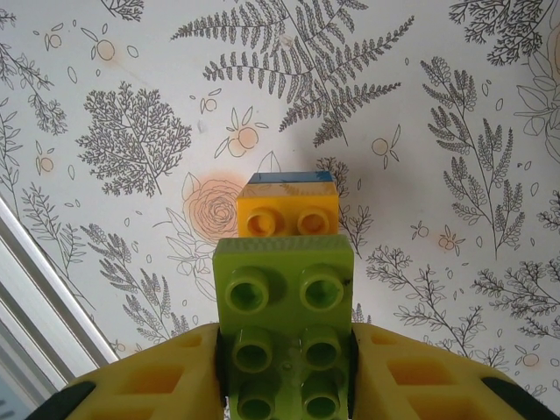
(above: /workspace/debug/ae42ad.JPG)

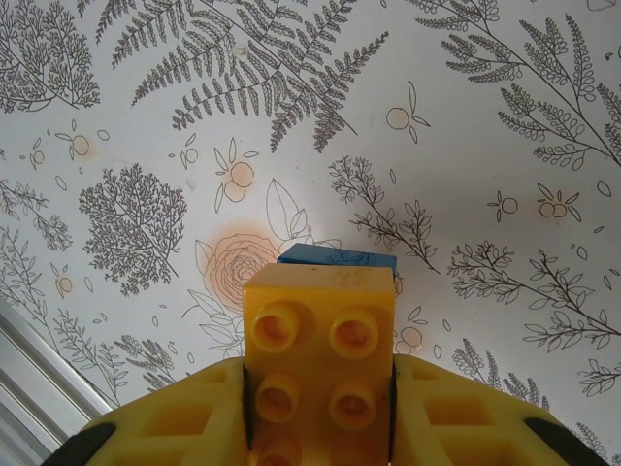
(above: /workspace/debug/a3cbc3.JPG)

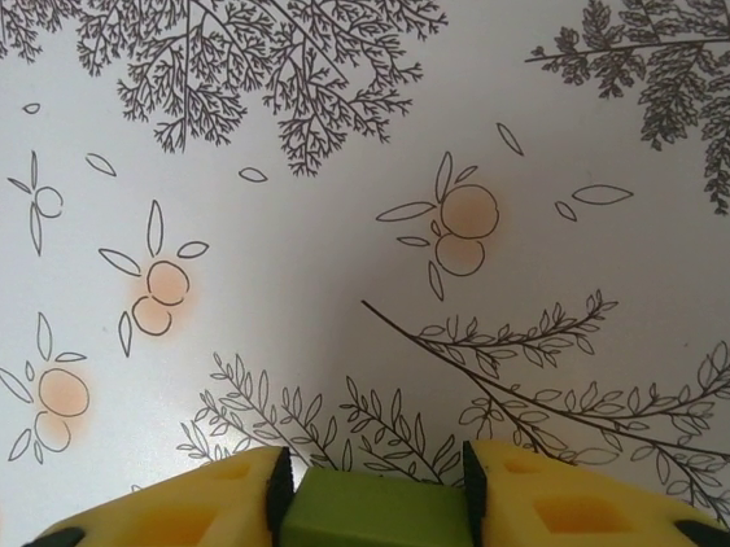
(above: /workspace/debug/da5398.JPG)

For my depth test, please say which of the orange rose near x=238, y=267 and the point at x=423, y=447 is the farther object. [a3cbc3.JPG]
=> the orange rose near x=238, y=267
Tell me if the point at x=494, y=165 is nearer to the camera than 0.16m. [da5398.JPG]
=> yes
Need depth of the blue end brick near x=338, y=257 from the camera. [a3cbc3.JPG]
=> around 0.117m
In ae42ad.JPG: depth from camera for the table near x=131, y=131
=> around 0.180m
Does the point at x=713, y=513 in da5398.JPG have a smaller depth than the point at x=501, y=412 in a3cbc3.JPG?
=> no
